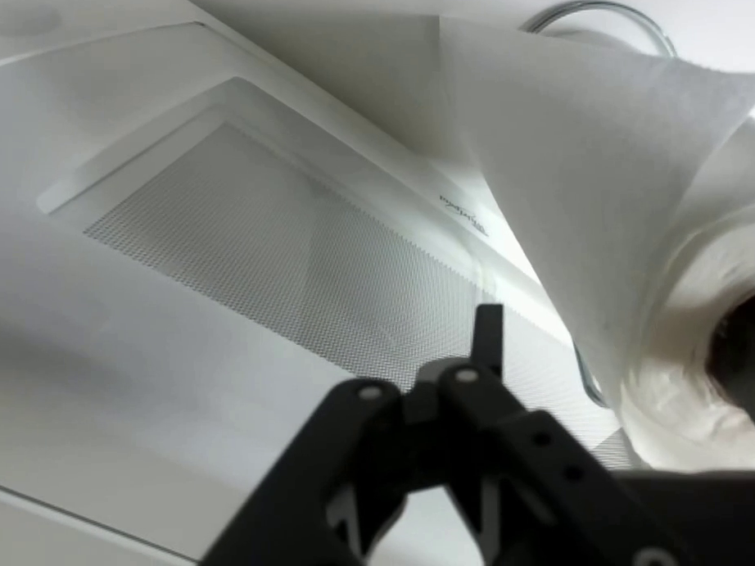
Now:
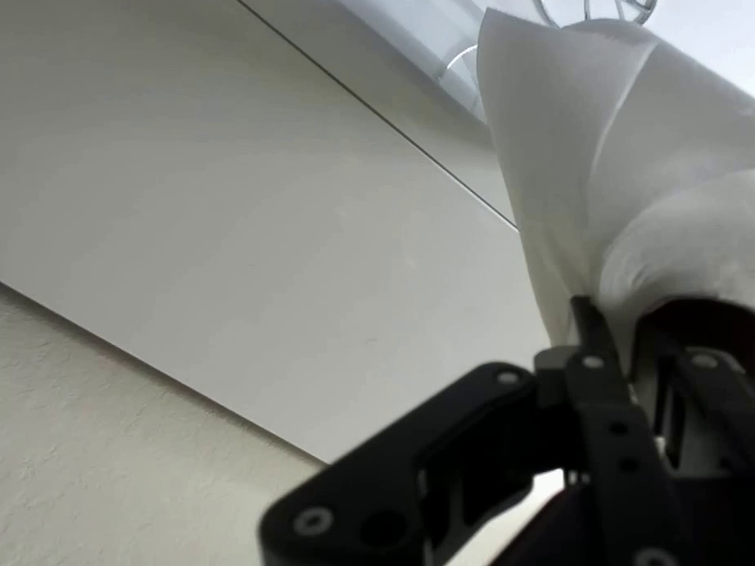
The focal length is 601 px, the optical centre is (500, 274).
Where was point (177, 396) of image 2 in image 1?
out of view
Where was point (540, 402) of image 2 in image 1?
on the gripper
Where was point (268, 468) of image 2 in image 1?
out of view
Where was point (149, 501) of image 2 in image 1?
out of view
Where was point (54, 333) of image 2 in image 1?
out of view
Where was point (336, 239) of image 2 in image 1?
out of view
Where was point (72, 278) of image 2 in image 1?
out of view
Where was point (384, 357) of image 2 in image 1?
out of view
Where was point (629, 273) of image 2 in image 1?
moved
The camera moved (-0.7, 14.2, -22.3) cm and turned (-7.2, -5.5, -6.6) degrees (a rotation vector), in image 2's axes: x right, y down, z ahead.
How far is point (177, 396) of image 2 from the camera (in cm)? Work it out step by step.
Match in image 1: out of view, so can't triangulate
Estimated depth ≈ 61.5 cm
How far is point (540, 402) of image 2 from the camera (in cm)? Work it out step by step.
Match in image 1: it moves with the camera, so can't triangulate
Estimated depth ≈ 12.2 cm
